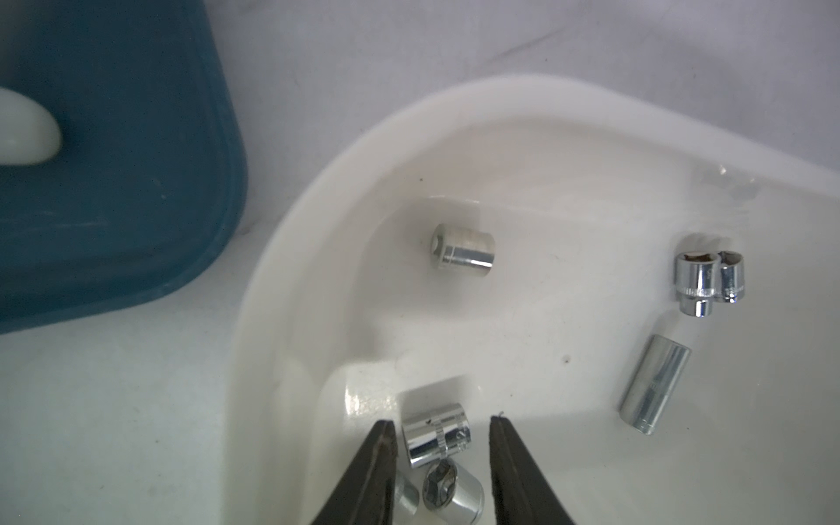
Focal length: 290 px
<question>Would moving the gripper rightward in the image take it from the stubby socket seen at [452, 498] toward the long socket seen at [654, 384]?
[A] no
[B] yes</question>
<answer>B</answer>
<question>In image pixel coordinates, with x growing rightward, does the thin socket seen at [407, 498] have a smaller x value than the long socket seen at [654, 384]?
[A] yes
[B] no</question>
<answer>A</answer>
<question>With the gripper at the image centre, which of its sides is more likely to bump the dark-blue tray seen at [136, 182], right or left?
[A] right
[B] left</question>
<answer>B</answer>
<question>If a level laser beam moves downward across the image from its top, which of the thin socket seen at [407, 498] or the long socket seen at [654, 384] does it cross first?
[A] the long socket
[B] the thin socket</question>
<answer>A</answer>
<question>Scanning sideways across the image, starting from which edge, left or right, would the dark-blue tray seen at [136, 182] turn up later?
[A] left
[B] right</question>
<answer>B</answer>
